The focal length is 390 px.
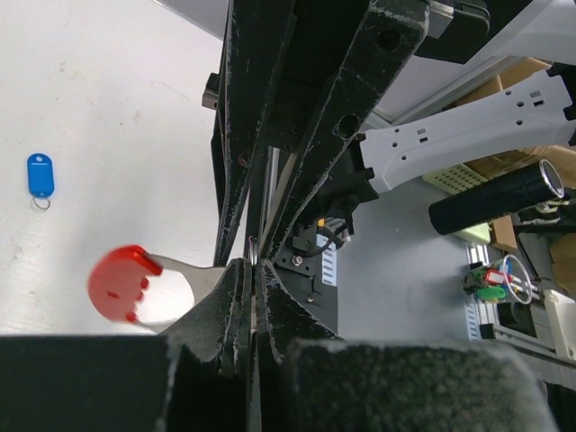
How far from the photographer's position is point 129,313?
0.185m

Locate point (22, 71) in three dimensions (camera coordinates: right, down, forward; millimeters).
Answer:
(-283, -154, 392)

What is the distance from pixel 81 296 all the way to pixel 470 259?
0.753 metres

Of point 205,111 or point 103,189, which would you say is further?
point 205,111

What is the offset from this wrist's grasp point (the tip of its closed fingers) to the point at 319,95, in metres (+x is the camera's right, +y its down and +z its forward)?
(0.025, -0.067, 0.006)

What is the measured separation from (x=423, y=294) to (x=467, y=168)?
260mm

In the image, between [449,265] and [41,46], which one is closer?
[41,46]

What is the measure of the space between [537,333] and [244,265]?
944 mm

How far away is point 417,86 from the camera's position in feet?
2.552

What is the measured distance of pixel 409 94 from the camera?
0.792 m

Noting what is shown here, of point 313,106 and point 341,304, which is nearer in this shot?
point 313,106

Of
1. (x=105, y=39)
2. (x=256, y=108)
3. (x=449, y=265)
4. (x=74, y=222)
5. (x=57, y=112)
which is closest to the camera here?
(x=256, y=108)

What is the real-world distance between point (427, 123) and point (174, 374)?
0.437 metres

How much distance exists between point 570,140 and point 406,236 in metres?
0.366

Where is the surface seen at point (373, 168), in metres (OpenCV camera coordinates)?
(0.093, -0.052, 0.438)

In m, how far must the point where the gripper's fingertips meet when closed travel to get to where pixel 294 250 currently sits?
0.385

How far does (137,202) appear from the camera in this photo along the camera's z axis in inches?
16.67

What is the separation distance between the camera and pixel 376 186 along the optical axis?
17.85 inches

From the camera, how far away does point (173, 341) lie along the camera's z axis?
3.4 centimetres

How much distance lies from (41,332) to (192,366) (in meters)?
0.365

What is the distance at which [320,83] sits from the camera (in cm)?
15.2

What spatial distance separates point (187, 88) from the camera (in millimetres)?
526

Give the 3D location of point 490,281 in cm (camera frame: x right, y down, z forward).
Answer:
(36.8, 11.9, 73.5)

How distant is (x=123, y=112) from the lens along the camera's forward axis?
0.451 metres

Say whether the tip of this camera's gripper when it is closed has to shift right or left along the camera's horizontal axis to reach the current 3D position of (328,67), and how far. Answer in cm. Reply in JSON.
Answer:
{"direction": "right", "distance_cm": 2.8}

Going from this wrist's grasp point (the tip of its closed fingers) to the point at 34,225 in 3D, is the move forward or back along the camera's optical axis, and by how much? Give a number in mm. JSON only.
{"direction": "forward", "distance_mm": 202}

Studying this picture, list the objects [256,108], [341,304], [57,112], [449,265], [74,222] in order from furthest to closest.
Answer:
[449,265]
[341,304]
[57,112]
[74,222]
[256,108]
